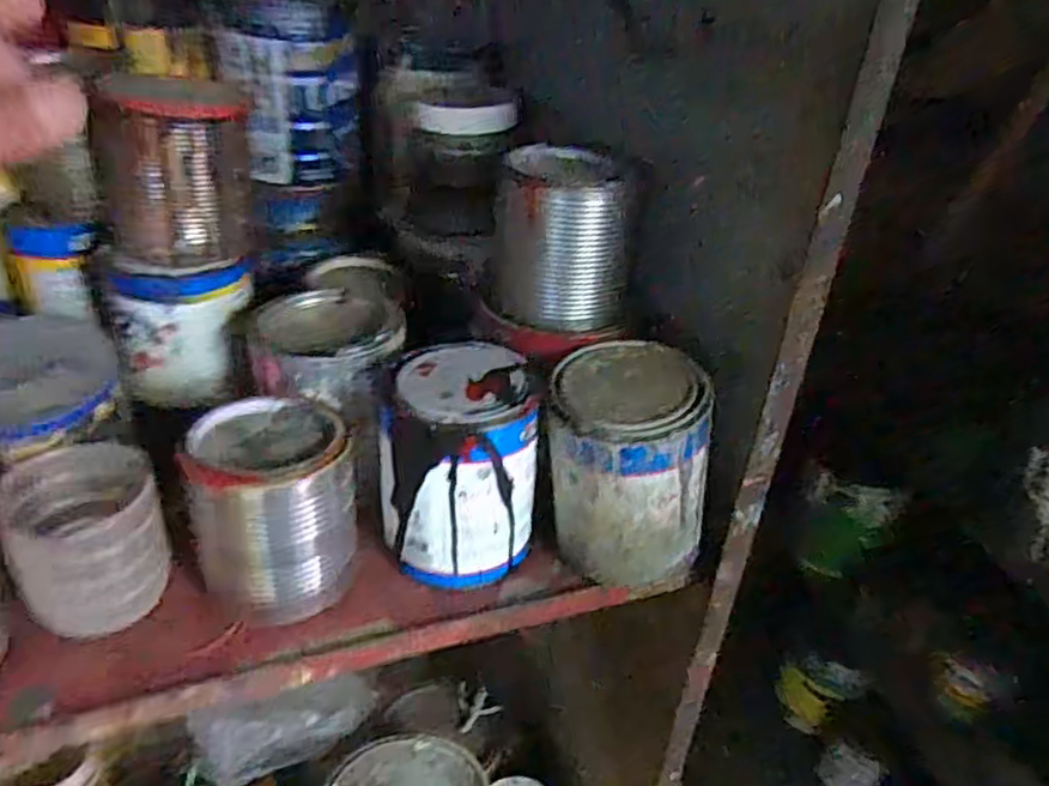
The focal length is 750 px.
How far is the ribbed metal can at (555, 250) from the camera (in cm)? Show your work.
Endpoints: (563, 146), (563, 333)
Actual size ≈ 13.3 cm
Apparent size = 333 - 146 = 187 px
Depth = focal length × actual size / apparent size = 750 × 13.3 / 187 = 53.3 cm
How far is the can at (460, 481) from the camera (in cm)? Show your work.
Endpoints: (466, 341), (454, 590)
Actual size ≈ 17.0 cm
Apparent size = √((466 - 454)² + (590 - 341)²) = 249 px
Depth = focal length × actual size / apparent size = 750 × 17.0 / 249 = 51.2 cm
